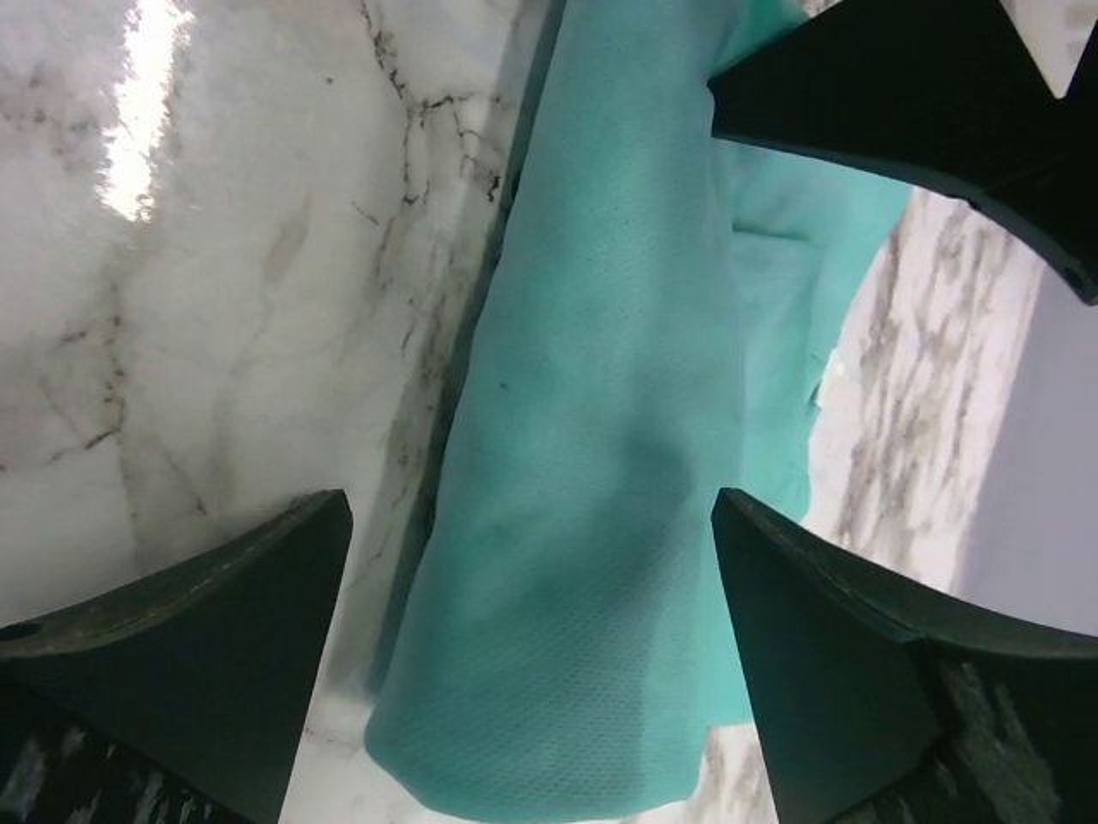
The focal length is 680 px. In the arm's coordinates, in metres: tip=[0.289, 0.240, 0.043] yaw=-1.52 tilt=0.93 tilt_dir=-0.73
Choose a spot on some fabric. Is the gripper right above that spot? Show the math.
Fabric: at (680, 270)
Going straight down, the gripper lands at: (518, 501)
Gap right in the picture ≈ 0.053 m
Gap up in the picture ≈ 0.048 m
Picture right, in the arm's axes = (cos(yaw), sin(yaw)) = (cos(-1.52), sin(-1.52)) = (0.051, -0.999)
Picture up, in the arm's axes = (-sin(yaw), cos(yaw)) = (0.999, 0.051)
Move = gap right · picture right + gap up · picture up = 0.053 · (0.051, -0.999) + 0.048 · (0.999, 0.051) = (0.051, -0.050) m
Goal = tip + move = (0.289, 0.240) + (0.051, -0.050) = (0.340, 0.190) m
Distance to move = √(0.051² + (-0.050)²) = 0.071 m
Lined up (within 0.02 m)? 0.071 ≥ 0.02, so no
